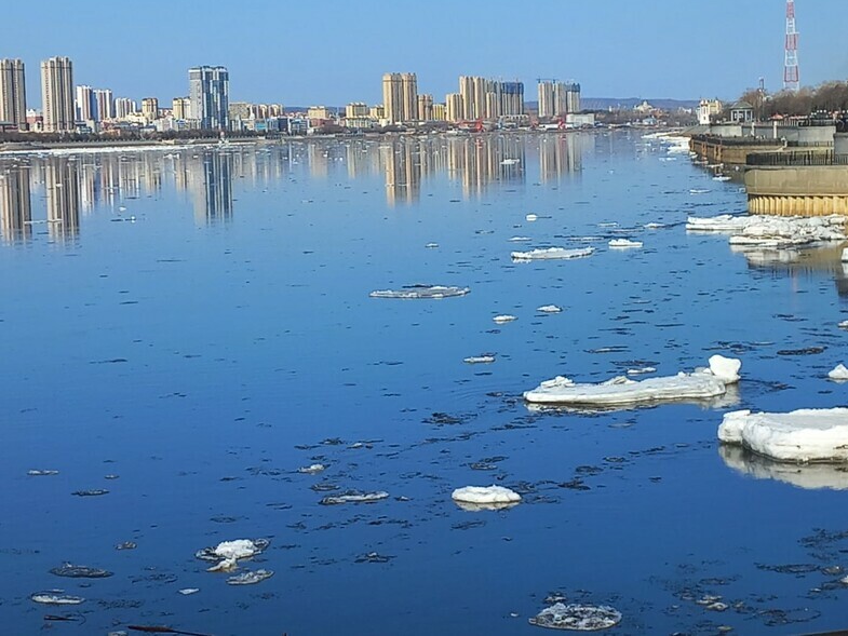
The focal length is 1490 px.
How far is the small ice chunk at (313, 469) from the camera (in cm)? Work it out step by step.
Endpoints: (298, 472), (325, 466)
Actual size: about 27.9 cm
Apparent size = sqrt((325 - 298)^2 + (472 - 466)^2) = 28 px
Depth = focal length * actual size / apparent size = 1490 * 27.9 / 28 = 1484.7 cm
